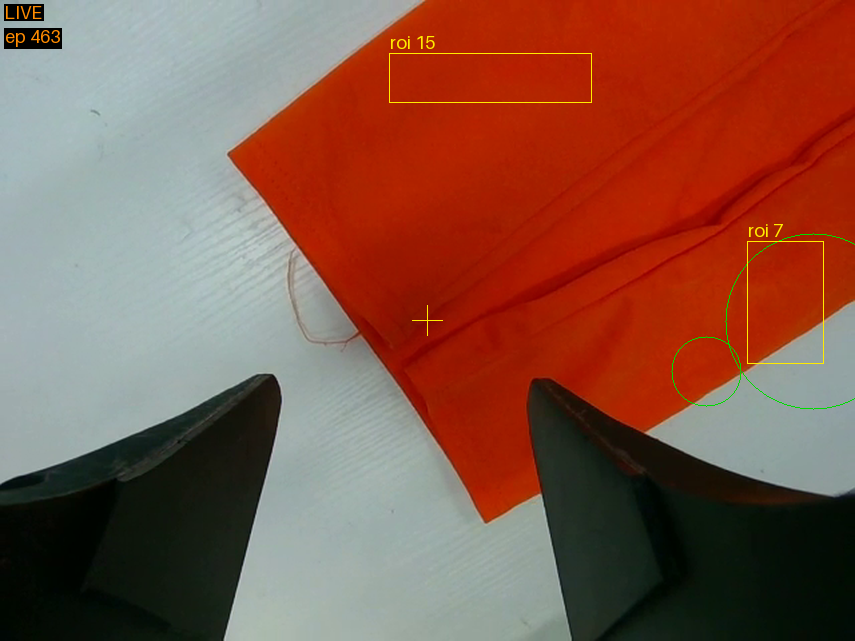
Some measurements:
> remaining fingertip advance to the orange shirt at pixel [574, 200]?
0.132 meters or so.
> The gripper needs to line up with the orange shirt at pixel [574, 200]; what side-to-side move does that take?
Looks like 0.081 meters to the right.
